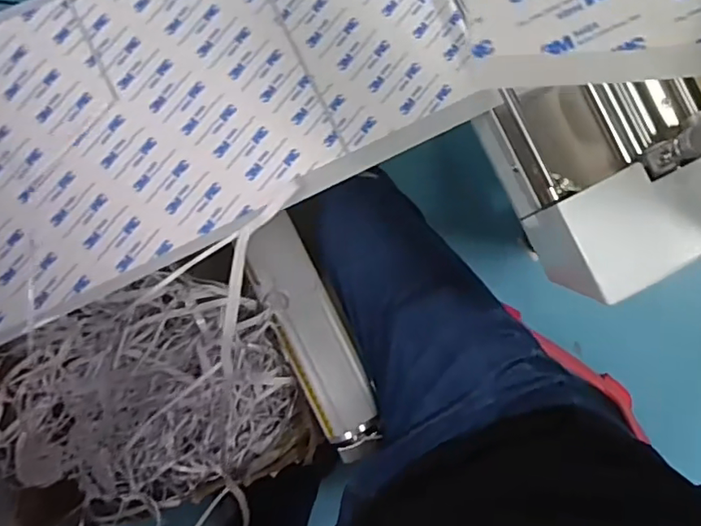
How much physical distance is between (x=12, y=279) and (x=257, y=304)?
295mm

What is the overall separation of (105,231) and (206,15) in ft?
0.544

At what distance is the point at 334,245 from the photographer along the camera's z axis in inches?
27.17

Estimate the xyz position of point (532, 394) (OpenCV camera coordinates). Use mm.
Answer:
(179, 129, 537)

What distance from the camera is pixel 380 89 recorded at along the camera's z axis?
16.08 inches

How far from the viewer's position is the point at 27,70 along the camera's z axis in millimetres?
433

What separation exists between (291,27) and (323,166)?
0.103 meters

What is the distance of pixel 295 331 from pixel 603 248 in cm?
40.2

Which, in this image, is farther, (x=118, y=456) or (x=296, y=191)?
(x=118, y=456)

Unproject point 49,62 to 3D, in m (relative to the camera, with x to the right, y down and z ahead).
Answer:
(-0.202, -0.138, 0.432)

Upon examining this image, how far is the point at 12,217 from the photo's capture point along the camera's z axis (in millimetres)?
428

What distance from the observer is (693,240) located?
0.315 meters

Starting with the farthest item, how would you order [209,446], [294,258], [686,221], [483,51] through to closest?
[209,446] > [294,258] > [686,221] > [483,51]

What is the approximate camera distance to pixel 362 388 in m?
0.670

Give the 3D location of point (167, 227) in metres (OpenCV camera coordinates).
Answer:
(-0.122, -0.025, 0.424)

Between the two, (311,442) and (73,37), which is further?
(311,442)

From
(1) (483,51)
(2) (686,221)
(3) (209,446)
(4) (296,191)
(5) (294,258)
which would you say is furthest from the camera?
(3) (209,446)

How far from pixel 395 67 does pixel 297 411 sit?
0.544 m

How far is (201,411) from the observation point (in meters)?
0.755

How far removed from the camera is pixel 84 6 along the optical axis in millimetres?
436

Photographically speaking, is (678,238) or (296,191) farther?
(296,191)

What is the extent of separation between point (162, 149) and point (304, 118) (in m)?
0.100

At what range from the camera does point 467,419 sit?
523 millimetres
